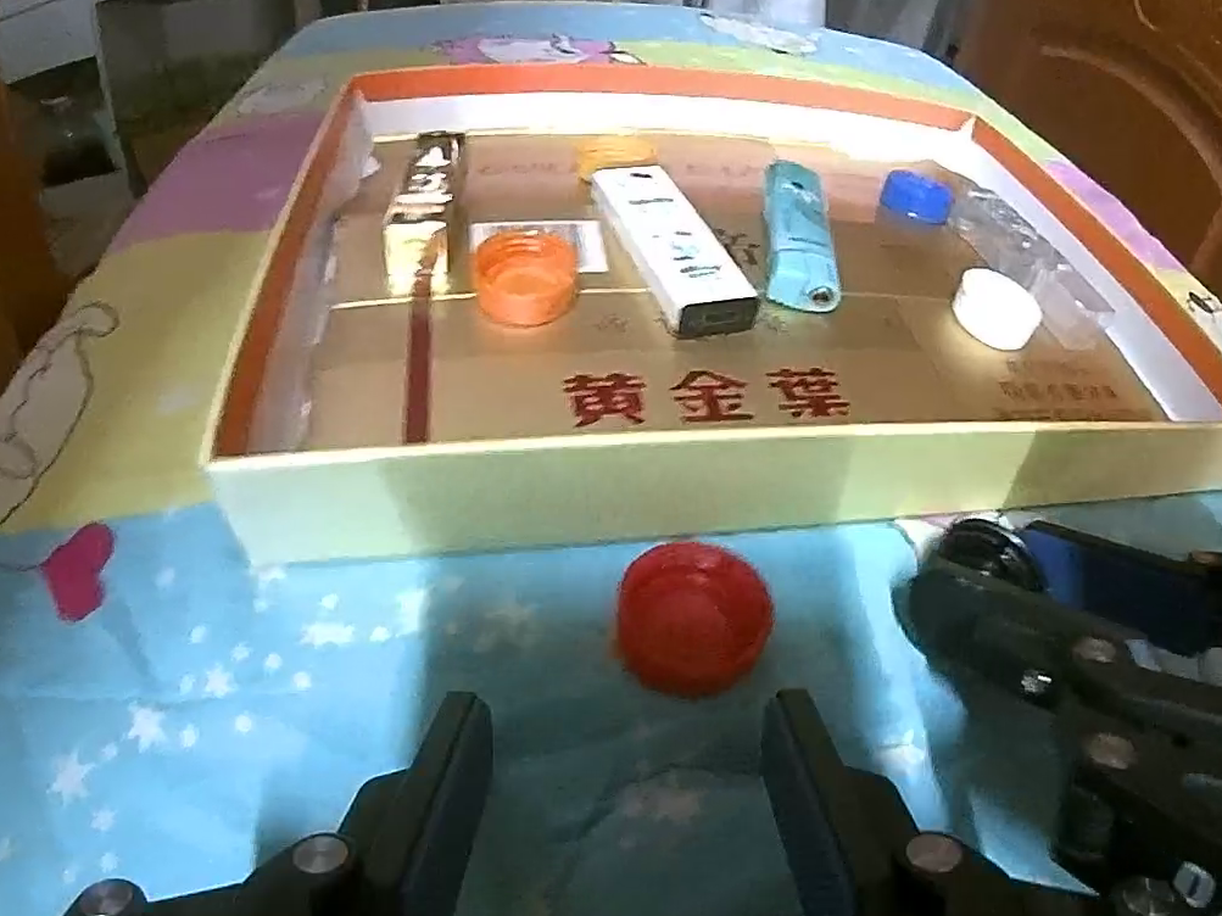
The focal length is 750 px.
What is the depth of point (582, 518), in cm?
14.9
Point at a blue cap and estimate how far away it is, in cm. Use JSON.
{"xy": [908, 195], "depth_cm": 27.0}
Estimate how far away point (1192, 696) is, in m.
0.082
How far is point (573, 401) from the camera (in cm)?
18.4
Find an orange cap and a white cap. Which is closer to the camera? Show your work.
Orange cap: at (522, 272), depth ≈ 19.6 cm
White cap: at (995, 311), depth ≈ 21.7 cm
Compare the depths: 19.6 < 21.7
Closer: orange cap
